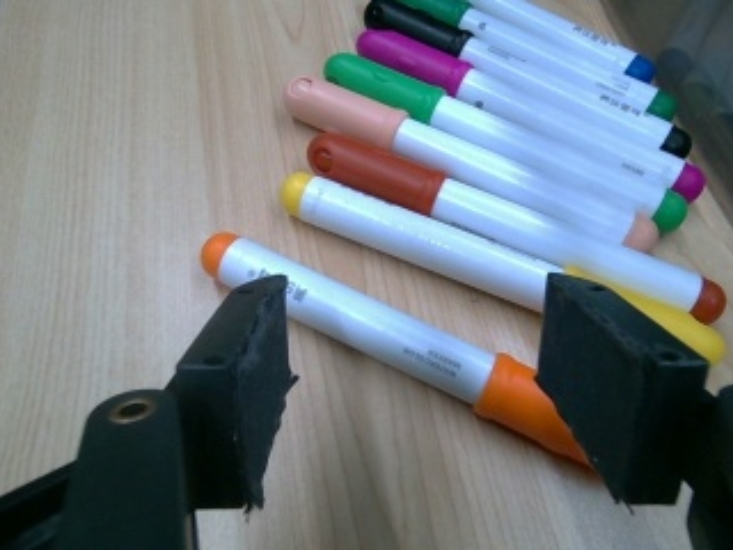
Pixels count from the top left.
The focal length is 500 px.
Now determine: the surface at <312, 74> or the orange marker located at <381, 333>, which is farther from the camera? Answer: The surface at <312, 74>, it's more distant.
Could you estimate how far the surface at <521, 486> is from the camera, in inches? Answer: It's roughly 5.0 in from the lens.
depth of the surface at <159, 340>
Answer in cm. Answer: It's roughly 14.5 cm from the lens.
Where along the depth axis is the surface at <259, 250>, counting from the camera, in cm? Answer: Its depth is about 14.6 cm.
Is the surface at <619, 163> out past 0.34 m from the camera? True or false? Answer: False
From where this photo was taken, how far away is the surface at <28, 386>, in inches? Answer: 5.4 in from the camera.
